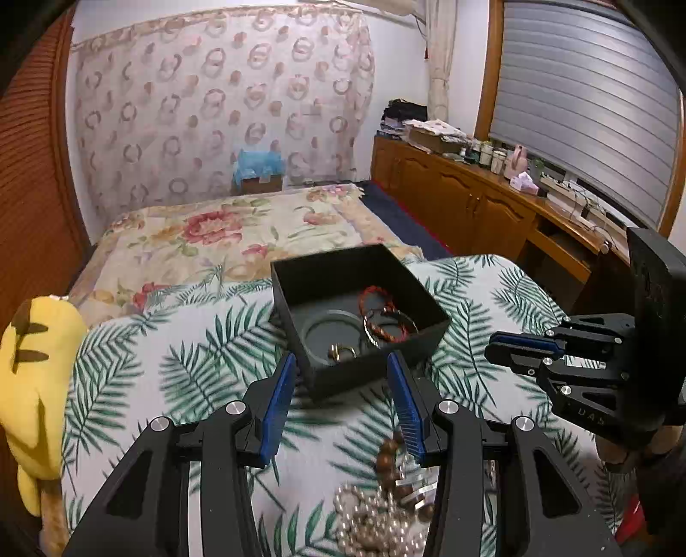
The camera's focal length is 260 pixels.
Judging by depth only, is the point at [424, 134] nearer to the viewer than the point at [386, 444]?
no
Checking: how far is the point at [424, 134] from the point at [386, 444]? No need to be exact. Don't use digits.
one hundred eighty-four centimetres
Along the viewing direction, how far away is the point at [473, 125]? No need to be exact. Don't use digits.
one hundred fifty centimetres
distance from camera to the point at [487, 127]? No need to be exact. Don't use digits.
one hundred forty-five centimetres
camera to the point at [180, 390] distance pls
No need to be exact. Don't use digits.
nineteen centimetres
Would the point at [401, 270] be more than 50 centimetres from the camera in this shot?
no
